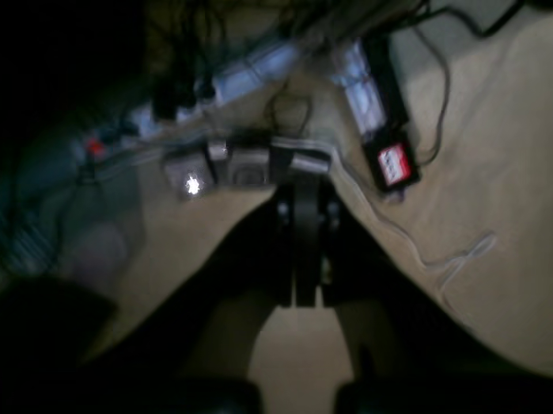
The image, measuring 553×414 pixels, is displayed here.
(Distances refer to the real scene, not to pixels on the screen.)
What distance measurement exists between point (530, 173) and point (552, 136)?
0.032 metres

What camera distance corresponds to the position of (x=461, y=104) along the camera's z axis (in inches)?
8.70

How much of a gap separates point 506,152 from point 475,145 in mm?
28

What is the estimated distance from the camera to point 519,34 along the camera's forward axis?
20.5 centimetres

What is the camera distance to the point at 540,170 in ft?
0.782

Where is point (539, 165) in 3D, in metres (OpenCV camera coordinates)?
(0.215, -0.034, 0.237)

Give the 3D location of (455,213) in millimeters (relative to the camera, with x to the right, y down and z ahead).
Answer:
(151, 6, 251)

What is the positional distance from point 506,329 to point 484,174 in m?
0.173

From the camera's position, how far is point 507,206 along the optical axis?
0.817 ft

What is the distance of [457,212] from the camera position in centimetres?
25.0

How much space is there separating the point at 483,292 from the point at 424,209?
114 millimetres

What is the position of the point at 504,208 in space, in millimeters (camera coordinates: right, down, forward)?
(195, 1, 250)

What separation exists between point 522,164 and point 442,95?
9.4 centimetres

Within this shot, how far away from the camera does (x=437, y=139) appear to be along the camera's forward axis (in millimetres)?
229

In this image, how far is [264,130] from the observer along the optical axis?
0.220 metres

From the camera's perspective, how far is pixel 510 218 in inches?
9.96

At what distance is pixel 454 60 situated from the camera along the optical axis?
0.210m
